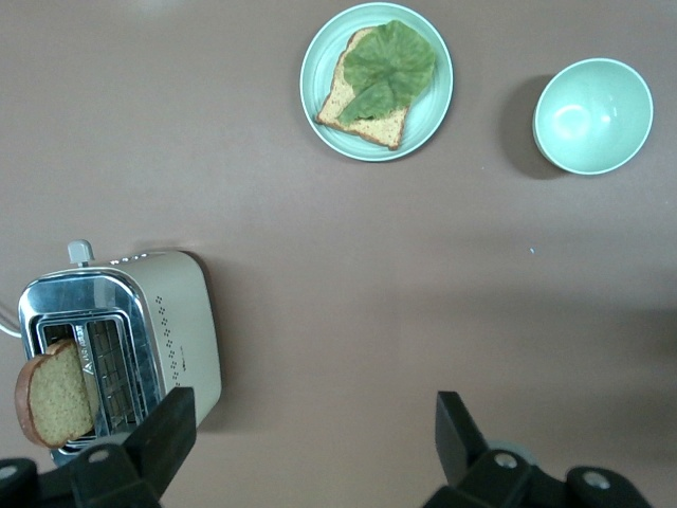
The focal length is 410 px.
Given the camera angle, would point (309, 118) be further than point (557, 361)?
No

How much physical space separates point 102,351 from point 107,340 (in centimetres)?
1.4

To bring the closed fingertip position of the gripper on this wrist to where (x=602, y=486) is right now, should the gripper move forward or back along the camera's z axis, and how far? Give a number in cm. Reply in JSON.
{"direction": "back", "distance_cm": 7.2}

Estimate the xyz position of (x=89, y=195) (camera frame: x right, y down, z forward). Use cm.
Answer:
(-37.9, -9.5, 61.1)

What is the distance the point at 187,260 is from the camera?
1.894 ft

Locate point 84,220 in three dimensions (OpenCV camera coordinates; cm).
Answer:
(-39.1, -5.8, 61.7)

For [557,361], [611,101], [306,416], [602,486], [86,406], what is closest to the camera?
[602,486]

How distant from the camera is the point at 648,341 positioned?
0.57 m

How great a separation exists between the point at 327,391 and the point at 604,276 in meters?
0.43

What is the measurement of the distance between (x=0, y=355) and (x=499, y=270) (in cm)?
78.9

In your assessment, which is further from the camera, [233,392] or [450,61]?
[233,392]

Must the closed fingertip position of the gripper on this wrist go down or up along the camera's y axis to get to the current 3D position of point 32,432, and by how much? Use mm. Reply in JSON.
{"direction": "down", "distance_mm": 117}

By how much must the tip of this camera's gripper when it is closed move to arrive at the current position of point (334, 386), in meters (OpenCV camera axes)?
(0.000, 0.132, 0.456)

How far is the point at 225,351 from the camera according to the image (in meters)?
0.63

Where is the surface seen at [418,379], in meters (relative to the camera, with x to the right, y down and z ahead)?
(0.113, 0.179, 0.607)

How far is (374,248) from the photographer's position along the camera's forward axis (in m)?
0.59

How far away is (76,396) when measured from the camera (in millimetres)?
462

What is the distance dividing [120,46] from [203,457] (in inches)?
25.00

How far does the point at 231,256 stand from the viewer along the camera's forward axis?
60.6 cm

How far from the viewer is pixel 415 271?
0.59m

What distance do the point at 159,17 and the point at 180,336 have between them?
1.442 feet

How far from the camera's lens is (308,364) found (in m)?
0.62

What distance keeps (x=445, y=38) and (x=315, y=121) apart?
204 mm

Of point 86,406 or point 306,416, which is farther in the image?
point 306,416

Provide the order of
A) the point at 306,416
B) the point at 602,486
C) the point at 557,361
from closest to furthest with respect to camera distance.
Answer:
the point at 602,486 → the point at 557,361 → the point at 306,416

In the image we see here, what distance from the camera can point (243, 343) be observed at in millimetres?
624

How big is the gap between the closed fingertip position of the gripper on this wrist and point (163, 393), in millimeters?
362
